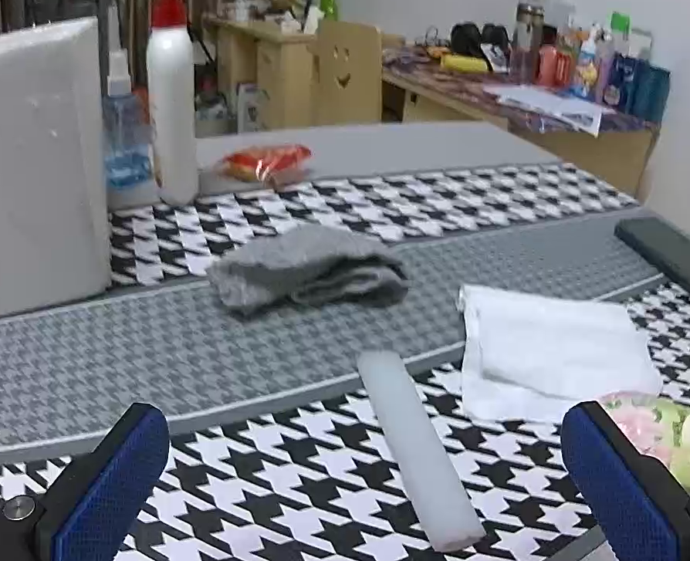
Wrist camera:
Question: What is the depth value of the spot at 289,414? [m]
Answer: 0.216 m from the camera.

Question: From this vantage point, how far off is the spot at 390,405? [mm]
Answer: Maybe 211 mm.

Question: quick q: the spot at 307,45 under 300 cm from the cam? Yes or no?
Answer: yes

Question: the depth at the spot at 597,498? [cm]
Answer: I'd estimate 8.6 cm.

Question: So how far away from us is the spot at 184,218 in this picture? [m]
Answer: Around 0.367 m.

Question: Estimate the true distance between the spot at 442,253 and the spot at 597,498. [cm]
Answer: approx 26.8 cm

